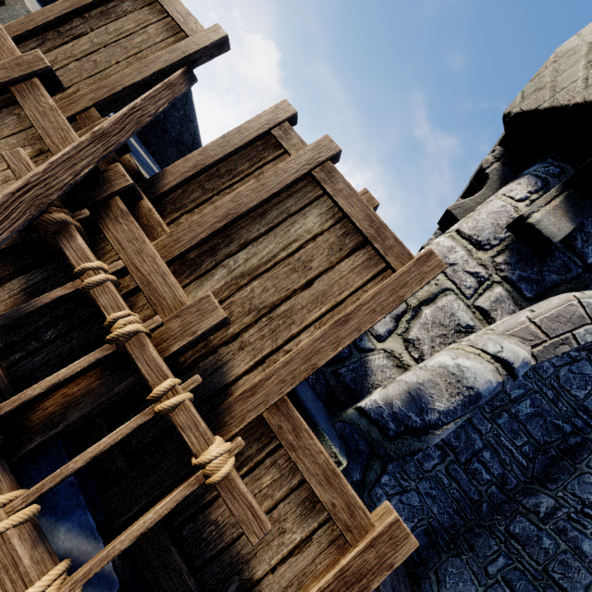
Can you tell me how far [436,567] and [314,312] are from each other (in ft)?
19.9

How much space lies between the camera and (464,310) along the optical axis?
232cm

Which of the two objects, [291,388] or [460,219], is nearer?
[291,388]

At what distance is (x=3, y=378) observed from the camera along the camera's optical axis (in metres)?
1.33

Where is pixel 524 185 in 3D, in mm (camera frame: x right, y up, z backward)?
(1911, 923, -2471)

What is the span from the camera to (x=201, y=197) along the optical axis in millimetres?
2102

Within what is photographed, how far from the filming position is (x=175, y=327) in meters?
1.43

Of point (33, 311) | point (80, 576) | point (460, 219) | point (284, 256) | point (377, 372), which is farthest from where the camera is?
point (460, 219)

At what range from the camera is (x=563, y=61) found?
2453mm

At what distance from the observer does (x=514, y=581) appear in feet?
13.1

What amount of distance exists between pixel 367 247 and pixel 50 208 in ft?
5.43

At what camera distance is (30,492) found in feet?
3.49

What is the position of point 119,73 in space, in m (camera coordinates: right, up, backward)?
(-1.36, 1.72, -2.28)

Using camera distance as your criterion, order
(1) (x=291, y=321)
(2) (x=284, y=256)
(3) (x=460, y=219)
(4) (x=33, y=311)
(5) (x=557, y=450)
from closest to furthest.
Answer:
1. (4) (x=33, y=311)
2. (1) (x=291, y=321)
3. (2) (x=284, y=256)
4. (3) (x=460, y=219)
5. (5) (x=557, y=450)

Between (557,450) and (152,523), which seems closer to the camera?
(152,523)

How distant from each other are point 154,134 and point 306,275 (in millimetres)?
3169

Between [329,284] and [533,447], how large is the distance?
6106 mm

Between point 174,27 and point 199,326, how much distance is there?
2.67 metres

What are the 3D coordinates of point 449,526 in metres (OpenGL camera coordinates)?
(2.75, -4.15, -5.32)

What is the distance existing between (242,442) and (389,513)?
0.84m

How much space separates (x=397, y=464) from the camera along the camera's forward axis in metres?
1.93

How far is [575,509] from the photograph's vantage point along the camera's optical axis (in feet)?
14.1

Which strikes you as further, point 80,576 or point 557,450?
point 557,450
